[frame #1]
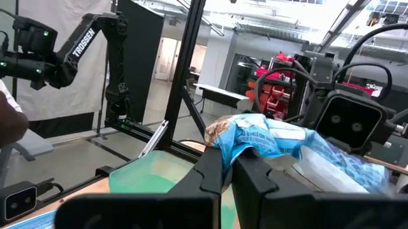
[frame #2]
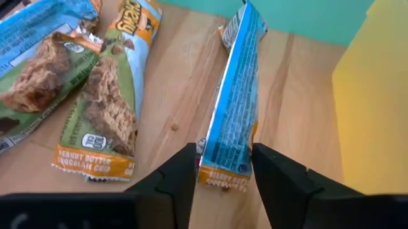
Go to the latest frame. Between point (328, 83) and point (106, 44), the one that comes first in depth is point (106, 44).
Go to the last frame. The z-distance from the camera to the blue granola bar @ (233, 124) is 11 centimetres.
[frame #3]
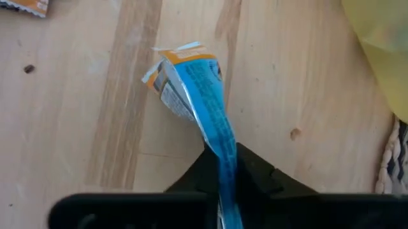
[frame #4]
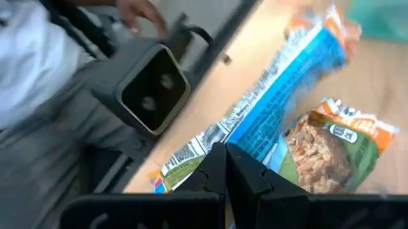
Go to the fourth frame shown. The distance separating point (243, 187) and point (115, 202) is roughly 5 centimetres.
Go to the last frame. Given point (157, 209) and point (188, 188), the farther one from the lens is point (188, 188).
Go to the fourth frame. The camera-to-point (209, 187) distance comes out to 6 centimetres.
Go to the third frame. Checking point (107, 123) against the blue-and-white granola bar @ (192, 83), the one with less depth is the blue-and-white granola bar @ (192, 83).
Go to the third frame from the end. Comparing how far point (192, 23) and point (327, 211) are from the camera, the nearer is point (327, 211).
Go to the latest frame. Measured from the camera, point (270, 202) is 5 centimetres away.
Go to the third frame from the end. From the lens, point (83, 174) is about 12 centimetres away.
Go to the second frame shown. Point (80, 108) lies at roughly 11 centimetres from the camera.
